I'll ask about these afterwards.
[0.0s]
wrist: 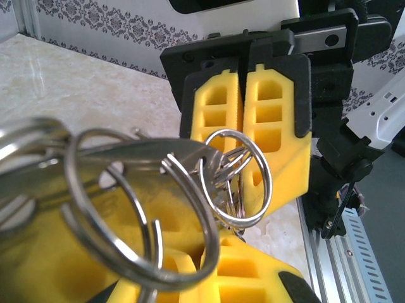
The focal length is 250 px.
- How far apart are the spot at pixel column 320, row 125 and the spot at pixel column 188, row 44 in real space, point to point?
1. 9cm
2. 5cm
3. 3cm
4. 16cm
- 1. 9cm
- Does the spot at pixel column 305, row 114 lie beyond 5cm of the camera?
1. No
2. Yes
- 2. Yes
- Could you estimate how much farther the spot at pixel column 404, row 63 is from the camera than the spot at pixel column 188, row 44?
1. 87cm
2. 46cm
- 2. 46cm
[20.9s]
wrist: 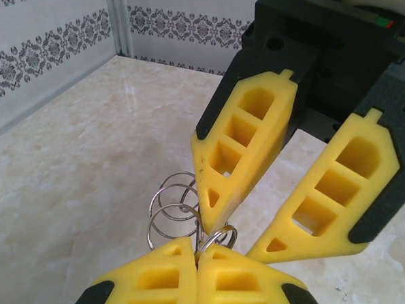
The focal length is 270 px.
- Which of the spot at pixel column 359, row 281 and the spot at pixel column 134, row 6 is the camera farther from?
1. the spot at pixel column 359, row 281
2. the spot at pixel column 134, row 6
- 2. the spot at pixel column 134, row 6
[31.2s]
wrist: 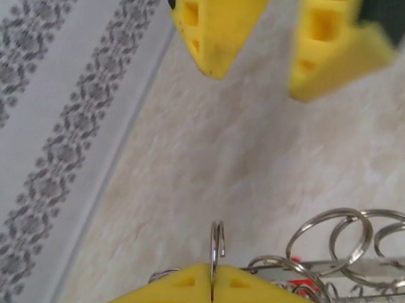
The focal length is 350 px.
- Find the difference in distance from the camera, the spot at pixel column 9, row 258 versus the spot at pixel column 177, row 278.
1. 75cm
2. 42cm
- 2. 42cm
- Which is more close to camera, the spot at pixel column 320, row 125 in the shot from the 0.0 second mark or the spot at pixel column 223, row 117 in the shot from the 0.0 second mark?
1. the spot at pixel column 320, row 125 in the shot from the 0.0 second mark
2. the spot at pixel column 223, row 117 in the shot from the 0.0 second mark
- 2. the spot at pixel column 223, row 117 in the shot from the 0.0 second mark
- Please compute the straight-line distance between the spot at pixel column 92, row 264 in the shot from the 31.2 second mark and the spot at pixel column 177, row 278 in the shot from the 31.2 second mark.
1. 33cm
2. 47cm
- 2. 47cm
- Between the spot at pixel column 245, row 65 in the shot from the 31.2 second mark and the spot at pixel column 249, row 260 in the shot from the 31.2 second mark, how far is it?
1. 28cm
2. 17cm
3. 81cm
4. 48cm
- 1. 28cm
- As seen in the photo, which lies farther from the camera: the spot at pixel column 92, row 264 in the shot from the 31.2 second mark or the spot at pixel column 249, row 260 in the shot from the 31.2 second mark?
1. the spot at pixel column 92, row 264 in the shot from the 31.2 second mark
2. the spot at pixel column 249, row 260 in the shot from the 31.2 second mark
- 1. the spot at pixel column 92, row 264 in the shot from the 31.2 second mark
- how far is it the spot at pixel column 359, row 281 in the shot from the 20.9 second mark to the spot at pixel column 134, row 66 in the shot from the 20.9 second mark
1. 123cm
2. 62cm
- 2. 62cm
